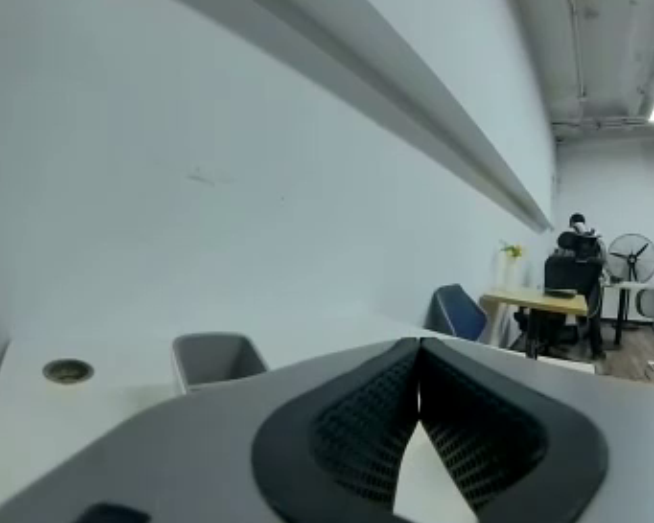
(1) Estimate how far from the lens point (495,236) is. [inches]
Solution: 71.9 inches
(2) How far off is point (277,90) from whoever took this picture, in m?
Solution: 0.569 metres
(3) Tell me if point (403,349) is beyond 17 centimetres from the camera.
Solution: No
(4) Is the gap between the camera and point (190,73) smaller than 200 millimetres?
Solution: No
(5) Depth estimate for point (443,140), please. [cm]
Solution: 110.6 centimetres
